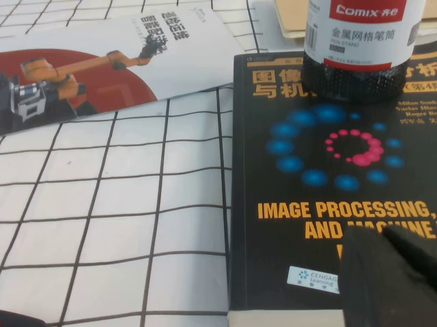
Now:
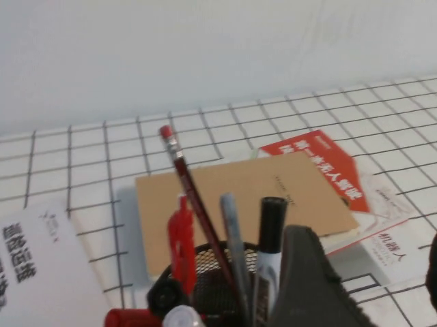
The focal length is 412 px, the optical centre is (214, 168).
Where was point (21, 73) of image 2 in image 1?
out of view
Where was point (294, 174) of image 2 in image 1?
out of view
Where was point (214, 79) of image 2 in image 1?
out of view
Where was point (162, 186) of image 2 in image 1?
out of view
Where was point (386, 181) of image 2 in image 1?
out of view
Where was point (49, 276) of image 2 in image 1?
[199, 38]
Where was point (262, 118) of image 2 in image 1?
out of view
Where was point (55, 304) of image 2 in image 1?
[205, 51]
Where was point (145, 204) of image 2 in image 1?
out of view
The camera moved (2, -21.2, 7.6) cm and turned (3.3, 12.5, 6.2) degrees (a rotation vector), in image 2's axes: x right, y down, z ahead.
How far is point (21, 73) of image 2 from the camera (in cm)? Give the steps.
Same point in image 1: out of view, so can't triangulate
Depth by eye ≈ 51.8 cm
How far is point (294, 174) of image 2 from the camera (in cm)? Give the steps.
Same point in image 1: out of view, so can't triangulate
Depth by eye ≈ 46.8 cm
